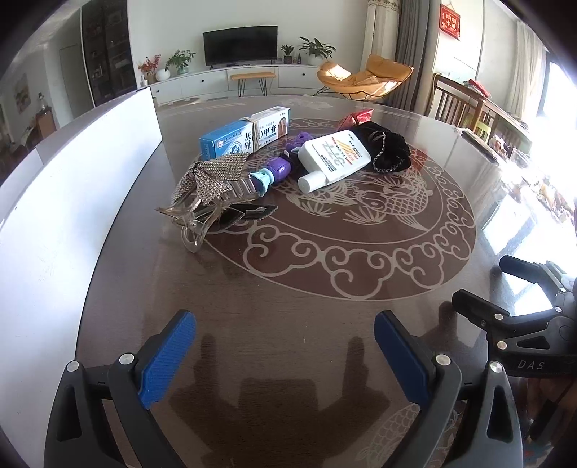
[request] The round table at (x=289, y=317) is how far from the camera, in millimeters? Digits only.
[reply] 134
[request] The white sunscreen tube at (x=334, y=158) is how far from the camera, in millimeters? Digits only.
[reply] 213
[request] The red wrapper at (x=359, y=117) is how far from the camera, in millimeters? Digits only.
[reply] 302
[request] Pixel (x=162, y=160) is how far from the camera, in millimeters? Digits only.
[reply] 255
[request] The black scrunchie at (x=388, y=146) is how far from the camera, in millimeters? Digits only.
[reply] 227
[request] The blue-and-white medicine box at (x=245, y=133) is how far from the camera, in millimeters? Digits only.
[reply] 221
